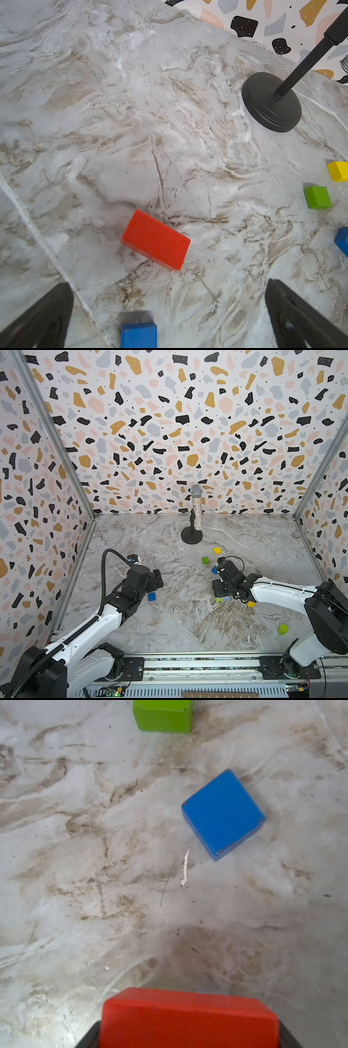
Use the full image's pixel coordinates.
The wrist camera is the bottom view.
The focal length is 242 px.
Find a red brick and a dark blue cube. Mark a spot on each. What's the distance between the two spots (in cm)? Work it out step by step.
Red brick: pixel (185, 1027), depth ~ 7.9 cm
Dark blue cube: pixel (221, 814), depth ~ 11.5 cm
Gap in the image plane ~ 7.9 cm
Depth gap = 11.5 - 7.9 = 3.6 cm
Distance = sqrt(gap in the image plane**2 + depth gap**2) = sqrt(7.9**2 + 3.6**2) = 8.7 cm
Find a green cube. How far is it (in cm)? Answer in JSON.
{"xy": [163, 707], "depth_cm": 12.2}
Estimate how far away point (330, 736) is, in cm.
13.0
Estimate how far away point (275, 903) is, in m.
0.125
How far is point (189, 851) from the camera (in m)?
0.130
